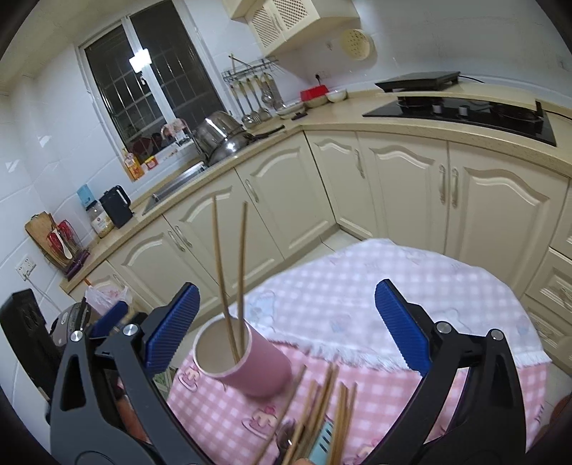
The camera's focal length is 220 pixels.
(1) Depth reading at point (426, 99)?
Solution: Depth: 0.60 meters.
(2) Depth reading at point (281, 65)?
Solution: Depth: 1.47 meters.
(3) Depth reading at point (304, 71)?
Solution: Depth: 1.56 meters.
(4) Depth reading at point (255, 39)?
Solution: Depth: 1.29 meters.
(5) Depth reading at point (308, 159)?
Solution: Depth: 1.23 meters.
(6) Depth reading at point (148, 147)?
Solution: Depth: 1.33 meters.
